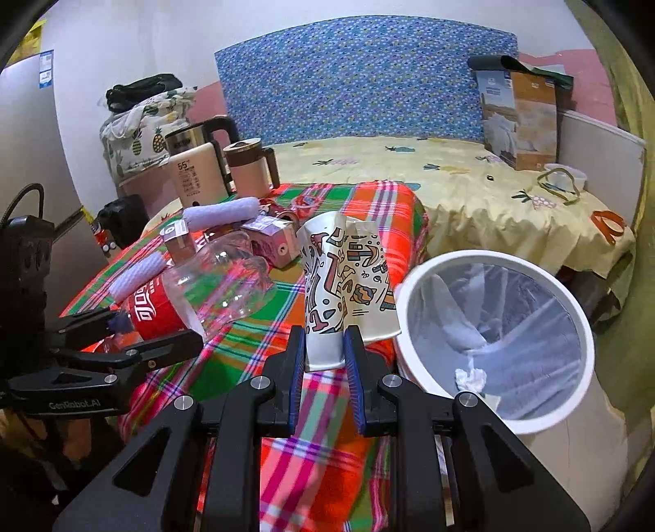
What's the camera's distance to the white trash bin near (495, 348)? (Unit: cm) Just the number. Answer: 30.6
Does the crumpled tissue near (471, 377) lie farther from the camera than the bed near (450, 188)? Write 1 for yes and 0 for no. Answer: 0
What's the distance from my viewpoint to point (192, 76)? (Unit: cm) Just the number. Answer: 109.6
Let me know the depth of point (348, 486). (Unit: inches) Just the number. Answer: 4.9
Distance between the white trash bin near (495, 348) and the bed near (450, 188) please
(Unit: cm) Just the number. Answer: 51.4
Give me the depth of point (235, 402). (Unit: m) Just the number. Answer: 0.067
